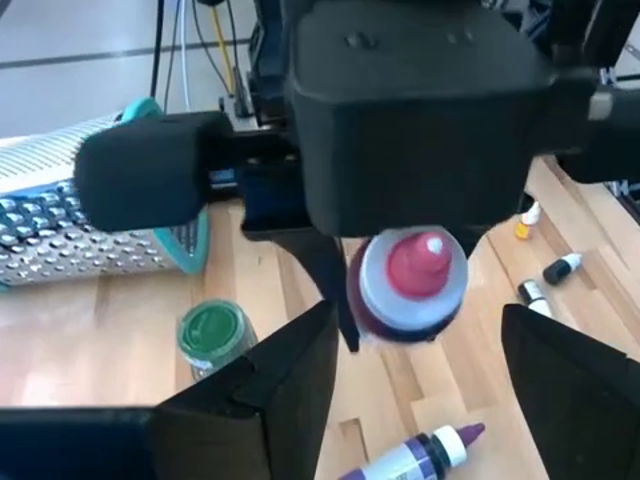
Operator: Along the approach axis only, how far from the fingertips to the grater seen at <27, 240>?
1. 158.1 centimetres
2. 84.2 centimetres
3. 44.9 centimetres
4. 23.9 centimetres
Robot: 4
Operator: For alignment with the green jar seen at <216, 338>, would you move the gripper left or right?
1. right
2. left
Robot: 2
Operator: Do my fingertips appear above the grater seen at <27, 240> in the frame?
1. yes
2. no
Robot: 2
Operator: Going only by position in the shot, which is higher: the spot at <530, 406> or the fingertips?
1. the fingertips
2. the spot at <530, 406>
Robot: 1
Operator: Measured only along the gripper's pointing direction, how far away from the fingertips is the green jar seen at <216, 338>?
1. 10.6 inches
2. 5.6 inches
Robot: 2
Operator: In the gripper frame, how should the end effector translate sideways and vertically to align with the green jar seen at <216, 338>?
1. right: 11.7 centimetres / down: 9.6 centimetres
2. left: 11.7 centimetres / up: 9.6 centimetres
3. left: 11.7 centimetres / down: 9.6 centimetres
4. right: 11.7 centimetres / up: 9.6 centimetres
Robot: 3
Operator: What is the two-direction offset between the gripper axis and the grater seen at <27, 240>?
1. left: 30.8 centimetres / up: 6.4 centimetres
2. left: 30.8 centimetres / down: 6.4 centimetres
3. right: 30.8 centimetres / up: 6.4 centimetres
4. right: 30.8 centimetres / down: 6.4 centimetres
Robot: 2
